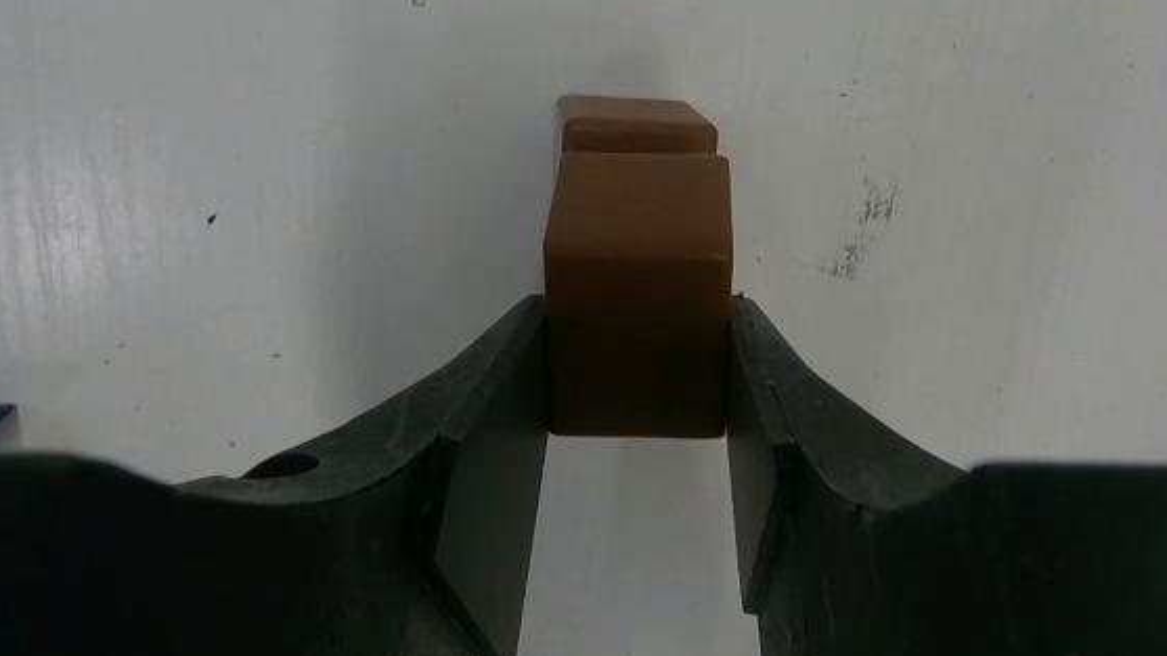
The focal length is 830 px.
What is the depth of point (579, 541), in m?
0.212
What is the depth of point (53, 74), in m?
0.158
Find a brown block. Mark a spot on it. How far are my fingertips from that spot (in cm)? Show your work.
Where the fingertips would meet: at (637, 315), depth ≈ 14.9 cm
Brown block: at (640, 221), depth ≈ 13.0 cm
Ahead = object depth - fingertip depth = 13.0 - 14.9 = -1.9 cm
Right of the fingertips ≈ 0.1 cm
Down from the fingertips ≈ -1.7 cm
Distance = sqrt(ahead^2 + right^2 + down^2) = sqrt((-1.9)^2 + 0.1^2 + (-1.7)^2) = 2.6 cm
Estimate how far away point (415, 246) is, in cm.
18.1
